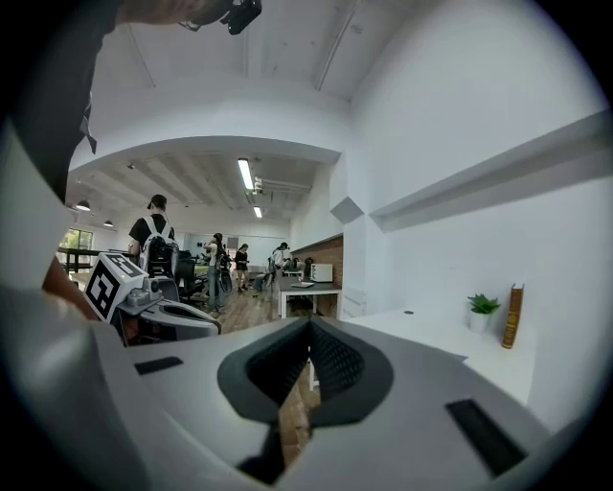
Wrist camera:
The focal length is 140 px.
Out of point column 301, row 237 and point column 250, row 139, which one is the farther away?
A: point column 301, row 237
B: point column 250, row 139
A: point column 301, row 237
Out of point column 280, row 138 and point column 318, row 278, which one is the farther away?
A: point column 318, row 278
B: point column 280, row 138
A: point column 318, row 278
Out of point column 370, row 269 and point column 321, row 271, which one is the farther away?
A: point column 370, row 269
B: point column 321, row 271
B: point column 321, row 271
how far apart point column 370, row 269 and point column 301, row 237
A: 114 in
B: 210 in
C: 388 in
A: 114 in
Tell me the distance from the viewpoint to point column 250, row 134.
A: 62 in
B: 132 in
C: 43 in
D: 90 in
C: 43 in
